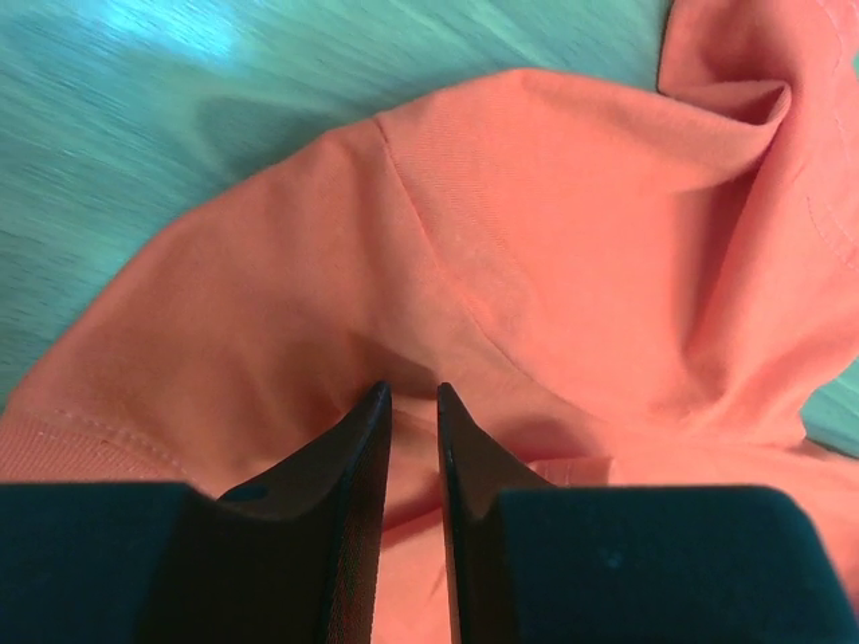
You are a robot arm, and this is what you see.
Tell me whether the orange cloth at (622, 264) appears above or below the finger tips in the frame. above
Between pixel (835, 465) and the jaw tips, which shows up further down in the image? pixel (835, 465)
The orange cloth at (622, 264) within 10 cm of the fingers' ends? yes
